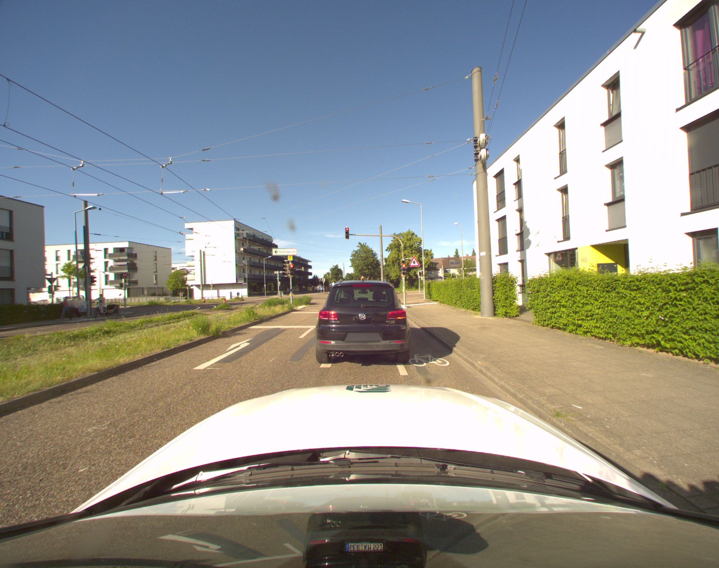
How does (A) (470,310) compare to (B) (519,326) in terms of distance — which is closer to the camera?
(B) (519,326)

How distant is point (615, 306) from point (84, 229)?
35.7 m

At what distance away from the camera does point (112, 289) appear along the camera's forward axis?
5918cm

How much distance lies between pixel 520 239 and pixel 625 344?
1053 centimetres

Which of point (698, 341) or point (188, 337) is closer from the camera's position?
point (698, 341)

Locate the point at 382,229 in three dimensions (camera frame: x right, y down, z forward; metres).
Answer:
(3.37, -10.11, 51.97)

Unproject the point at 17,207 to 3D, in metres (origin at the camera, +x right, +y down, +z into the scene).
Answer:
(-26.38, -5.62, 20.47)

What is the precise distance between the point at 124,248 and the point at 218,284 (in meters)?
23.3

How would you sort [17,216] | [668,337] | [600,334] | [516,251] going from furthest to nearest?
[17,216]
[516,251]
[600,334]
[668,337]

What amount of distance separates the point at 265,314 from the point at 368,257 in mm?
55233

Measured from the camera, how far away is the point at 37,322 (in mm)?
17791

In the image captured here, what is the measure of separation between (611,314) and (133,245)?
3137 inches

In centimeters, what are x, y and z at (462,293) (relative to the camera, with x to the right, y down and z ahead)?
(516, 59, 1415)

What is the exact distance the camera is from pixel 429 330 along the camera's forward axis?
841cm

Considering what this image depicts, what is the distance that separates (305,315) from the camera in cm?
1416

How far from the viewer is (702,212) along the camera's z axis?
6.90 m

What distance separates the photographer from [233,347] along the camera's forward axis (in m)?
6.83

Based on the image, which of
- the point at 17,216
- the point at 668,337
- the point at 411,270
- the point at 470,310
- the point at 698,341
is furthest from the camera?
the point at 411,270

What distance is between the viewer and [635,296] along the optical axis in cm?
525

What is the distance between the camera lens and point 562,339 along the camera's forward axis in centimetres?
619

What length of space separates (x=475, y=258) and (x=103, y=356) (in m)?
77.1

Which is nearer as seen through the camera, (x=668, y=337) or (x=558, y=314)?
(x=668, y=337)

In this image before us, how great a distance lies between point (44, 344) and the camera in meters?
8.19
